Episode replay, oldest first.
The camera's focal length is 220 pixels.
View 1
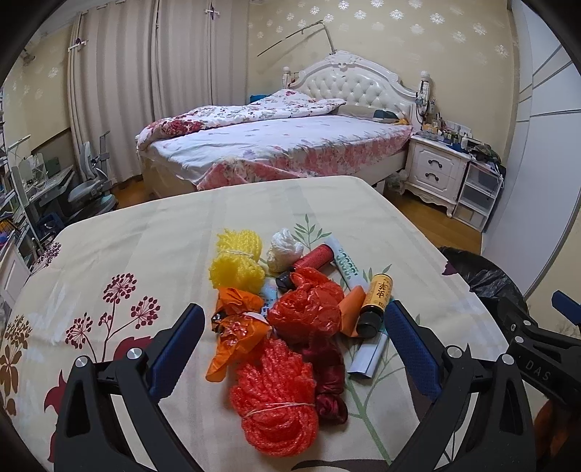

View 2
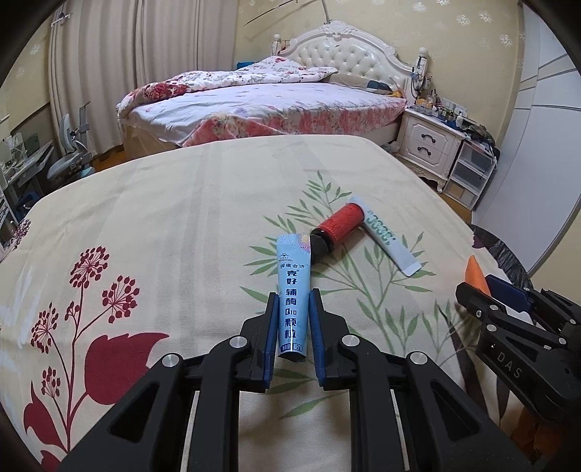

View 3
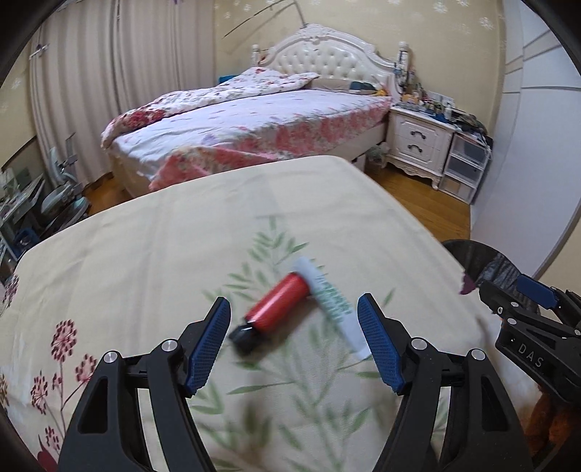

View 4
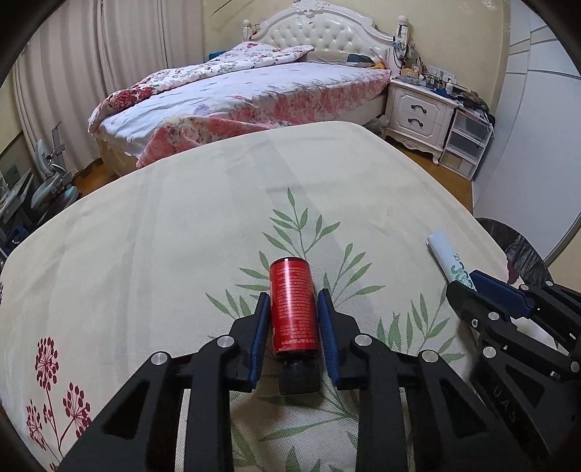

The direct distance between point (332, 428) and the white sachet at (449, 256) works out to 0.13 m.
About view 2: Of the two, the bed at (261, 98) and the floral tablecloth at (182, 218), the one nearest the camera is the floral tablecloth.
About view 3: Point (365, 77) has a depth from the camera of 1.57 m.
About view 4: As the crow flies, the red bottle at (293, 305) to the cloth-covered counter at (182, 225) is 0.12 m.
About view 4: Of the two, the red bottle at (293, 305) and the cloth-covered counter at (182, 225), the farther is the cloth-covered counter.
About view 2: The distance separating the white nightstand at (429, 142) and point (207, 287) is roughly 1.89 m.
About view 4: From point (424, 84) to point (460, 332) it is 1.95 m.
